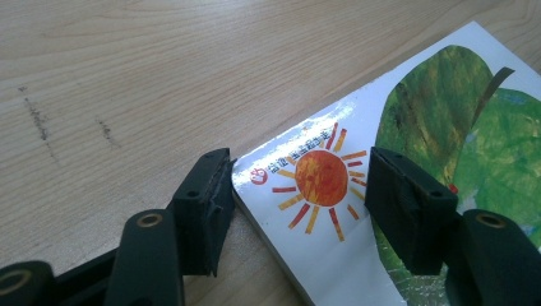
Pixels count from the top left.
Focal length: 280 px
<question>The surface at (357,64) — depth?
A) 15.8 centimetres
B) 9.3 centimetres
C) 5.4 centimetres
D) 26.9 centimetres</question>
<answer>A</answer>
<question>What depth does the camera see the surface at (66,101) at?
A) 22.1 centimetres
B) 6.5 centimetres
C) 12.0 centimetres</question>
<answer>C</answer>
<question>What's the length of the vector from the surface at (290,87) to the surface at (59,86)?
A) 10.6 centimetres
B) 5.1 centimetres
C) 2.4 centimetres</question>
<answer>A</answer>
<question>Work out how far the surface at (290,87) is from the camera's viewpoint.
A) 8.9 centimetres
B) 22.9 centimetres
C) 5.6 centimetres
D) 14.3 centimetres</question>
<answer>D</answer>
